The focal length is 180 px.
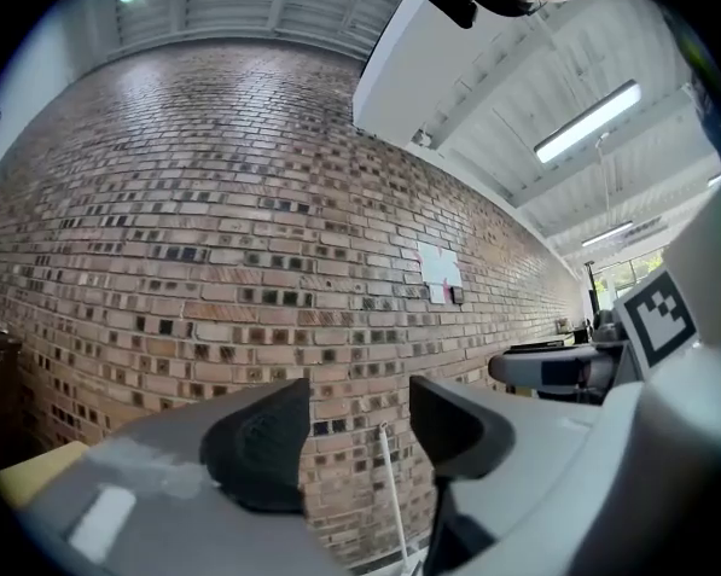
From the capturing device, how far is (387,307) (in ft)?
2.311

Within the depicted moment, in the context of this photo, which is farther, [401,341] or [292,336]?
[401,341]

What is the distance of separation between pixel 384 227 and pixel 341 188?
27.0 centimetres

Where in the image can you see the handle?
[390, 492]

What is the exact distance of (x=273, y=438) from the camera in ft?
0.184

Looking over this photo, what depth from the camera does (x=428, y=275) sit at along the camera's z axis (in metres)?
0.839

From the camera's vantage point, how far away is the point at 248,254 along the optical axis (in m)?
0.544

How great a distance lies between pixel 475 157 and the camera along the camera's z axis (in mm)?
1499

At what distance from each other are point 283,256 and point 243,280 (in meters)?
0.155

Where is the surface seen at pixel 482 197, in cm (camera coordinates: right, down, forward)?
(117.7, -87.2, 146.0)

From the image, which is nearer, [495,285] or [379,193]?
[379,193]

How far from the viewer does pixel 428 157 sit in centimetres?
122.4

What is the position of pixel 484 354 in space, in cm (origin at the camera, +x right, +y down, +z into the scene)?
(70.1, 37.5, 88.2)

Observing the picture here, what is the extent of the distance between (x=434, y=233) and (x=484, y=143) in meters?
1.447

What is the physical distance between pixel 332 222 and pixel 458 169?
59.35 inches

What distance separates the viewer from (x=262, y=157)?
65.1cm

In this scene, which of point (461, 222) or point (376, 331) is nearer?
point (376, 331)

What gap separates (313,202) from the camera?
2.278 feet
